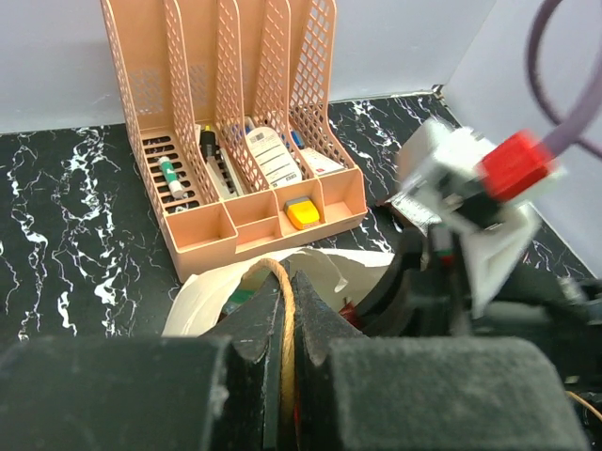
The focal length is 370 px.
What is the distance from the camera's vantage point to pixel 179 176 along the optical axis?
648 millimetres

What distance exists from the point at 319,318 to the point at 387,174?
2.318 ft

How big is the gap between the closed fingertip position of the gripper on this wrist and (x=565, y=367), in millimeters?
137

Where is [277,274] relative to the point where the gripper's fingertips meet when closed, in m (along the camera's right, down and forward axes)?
(-0.004, -0.003, -0.022)

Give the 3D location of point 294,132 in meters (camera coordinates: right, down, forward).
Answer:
(0.001, -0.192, 0.737)

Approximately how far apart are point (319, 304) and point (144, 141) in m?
0.668

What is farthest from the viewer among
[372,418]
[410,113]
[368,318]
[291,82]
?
[410,113]

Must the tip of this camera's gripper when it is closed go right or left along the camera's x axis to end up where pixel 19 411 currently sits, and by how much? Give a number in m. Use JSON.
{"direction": "left", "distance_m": 0.020}

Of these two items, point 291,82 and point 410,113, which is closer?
point 291,82

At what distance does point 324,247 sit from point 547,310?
0.455m

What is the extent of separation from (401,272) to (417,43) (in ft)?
2.742

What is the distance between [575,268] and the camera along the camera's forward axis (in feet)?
2.333

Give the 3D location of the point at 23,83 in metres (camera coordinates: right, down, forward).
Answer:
(-0.442, -0.237, 0.595)

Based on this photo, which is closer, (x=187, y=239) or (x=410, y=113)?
(x=187, y=239)

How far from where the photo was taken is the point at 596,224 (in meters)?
0.721

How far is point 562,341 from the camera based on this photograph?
0.167 meters

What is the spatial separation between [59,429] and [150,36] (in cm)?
62.3

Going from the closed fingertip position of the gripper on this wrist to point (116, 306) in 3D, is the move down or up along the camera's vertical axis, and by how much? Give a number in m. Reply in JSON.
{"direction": "down", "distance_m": 0.088}

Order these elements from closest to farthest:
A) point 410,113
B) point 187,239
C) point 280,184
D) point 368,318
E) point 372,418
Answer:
point 372,418 → point 368,318 → point 187,239 → point 280,184 → point 410,113

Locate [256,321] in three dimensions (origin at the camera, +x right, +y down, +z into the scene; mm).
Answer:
(-9, 22, 86)

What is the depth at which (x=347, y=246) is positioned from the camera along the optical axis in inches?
24.92

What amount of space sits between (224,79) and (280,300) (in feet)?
1.926

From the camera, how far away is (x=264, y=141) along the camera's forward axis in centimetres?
66.7

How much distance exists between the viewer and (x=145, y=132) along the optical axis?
2.214ft

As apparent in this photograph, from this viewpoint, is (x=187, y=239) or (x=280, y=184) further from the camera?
(x=280, y=184)

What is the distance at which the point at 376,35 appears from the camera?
0.795 m

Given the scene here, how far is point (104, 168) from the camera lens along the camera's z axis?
627mm
